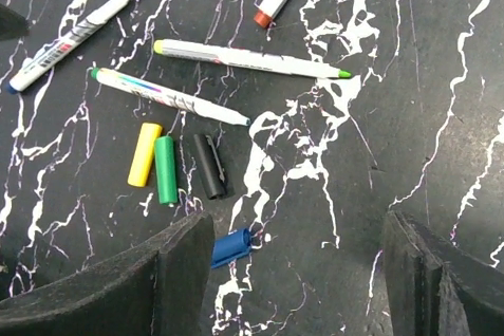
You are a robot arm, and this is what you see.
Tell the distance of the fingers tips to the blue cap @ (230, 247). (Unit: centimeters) 13.0 centimeters
